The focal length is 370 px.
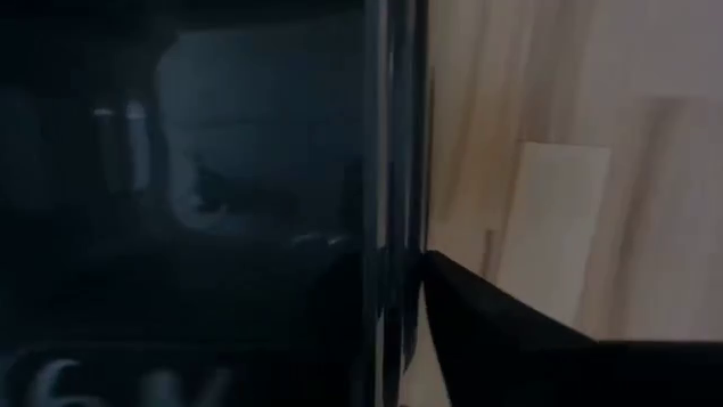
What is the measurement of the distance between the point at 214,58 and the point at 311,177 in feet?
0.249

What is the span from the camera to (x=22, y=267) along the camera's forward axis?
187mm

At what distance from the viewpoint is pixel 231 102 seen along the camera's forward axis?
18.5 cm

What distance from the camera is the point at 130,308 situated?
185 millimetres

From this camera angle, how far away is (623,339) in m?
0.195

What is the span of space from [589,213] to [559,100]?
6.0 centimetres

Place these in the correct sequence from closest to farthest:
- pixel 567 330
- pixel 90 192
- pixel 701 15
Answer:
pixel 567 330, pixel 701 15, pixel 90 192

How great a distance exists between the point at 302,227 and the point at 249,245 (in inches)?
1.14

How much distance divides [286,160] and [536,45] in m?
0.135

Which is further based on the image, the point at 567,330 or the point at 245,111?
the point at 245,111

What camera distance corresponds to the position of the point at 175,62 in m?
0.185

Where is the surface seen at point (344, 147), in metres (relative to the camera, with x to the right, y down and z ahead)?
(-0.008, -0.027, 0.182)

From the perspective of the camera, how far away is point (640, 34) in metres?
0.164

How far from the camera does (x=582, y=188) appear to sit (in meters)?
0.187

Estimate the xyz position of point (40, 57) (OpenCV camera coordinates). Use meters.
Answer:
(-0.164, -0.074, 0.188)

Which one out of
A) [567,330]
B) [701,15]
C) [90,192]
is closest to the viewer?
[567,330]

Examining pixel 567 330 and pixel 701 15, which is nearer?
pixel 567 330

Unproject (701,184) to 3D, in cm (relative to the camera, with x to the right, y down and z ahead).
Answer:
(16.0, -0.9, 17.0)

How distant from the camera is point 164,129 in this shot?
0.626 ft

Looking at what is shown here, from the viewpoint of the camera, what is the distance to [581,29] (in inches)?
6.70

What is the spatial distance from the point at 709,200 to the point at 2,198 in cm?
34.9

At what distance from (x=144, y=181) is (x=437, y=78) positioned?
164 millimetres
